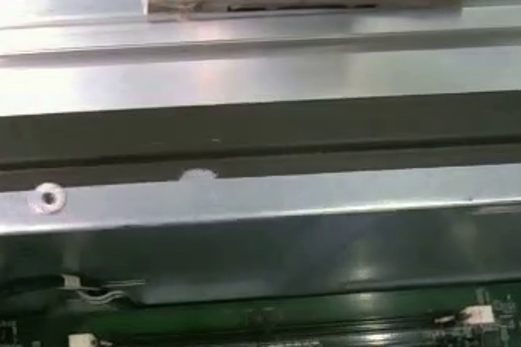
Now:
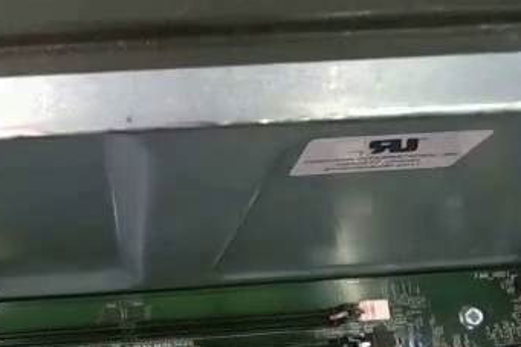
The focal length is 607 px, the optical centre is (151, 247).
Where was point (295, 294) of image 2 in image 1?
[405, 300]
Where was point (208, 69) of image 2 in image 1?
[515, 167]
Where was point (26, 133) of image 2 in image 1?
[404, 210]
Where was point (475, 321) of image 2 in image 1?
out of view
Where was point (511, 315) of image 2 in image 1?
out of view
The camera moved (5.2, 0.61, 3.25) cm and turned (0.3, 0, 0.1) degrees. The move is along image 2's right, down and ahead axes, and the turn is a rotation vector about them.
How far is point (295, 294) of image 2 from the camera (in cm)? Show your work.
Same point in image 1: (405, 300)
Lens distortion: small
Without the rotation = (405, 300) rotated by (-0.3, 0, -0.1) degrees = (405, 303)
Disparity in x = 405 - 295 = 110 px
Pixels from centre = 405 - 151 = 254 px
Depth = (focal length * move right - pixels from centre * move ahead) / disparity = (607 * 5.2 - 254 * 3.25) / 110 = (3156.4 - 825.5) / 110 = 2330.9 / 110 = 21.2 cm
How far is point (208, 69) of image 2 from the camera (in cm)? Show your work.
Same point in image 1: (515, 167)
Lens distortion: too large to triangulate
Depth by eye: about 6.3 cm
